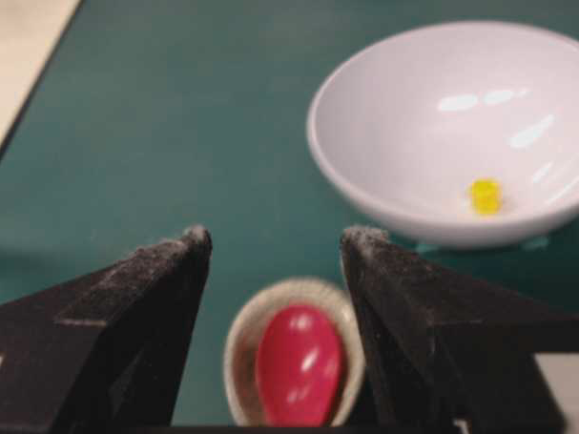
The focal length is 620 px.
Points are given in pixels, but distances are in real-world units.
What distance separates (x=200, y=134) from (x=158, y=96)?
67 millimetres

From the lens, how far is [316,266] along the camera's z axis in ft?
1.132

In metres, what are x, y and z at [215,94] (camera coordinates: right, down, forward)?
(-0.057, -0.094, 0.478)

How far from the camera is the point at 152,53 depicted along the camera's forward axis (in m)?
0.536

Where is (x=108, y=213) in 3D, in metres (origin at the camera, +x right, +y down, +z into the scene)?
(-0.119, -0.003, 0.406)

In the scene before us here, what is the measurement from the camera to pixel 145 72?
0.518 metres

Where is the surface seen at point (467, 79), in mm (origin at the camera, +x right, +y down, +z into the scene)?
(106, -82, 370)

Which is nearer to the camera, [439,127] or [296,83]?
[439,127]

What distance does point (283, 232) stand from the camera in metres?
0.368

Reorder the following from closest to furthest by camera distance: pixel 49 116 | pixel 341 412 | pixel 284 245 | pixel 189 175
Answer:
1. pixel 341 412
2. pixel 284 245
3. pixel 189 175
4. pixel 49 116

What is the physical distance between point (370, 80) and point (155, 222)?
16.0 cm

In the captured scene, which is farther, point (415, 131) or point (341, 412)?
point (415, 131)

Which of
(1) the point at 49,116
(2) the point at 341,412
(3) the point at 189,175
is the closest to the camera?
(2) the point at 341,412

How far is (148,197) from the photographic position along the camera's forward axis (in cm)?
41.1

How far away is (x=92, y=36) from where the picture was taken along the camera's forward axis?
22.84 inches

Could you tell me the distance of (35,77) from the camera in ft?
1.775

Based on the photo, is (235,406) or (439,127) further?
(439,127)

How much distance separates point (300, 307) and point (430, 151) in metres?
0.141

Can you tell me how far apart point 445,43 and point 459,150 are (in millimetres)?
63

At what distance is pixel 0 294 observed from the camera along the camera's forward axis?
0.372 meters

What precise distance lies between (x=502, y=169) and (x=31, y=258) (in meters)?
0.290

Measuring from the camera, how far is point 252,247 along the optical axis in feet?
1.194

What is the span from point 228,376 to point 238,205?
147 mm
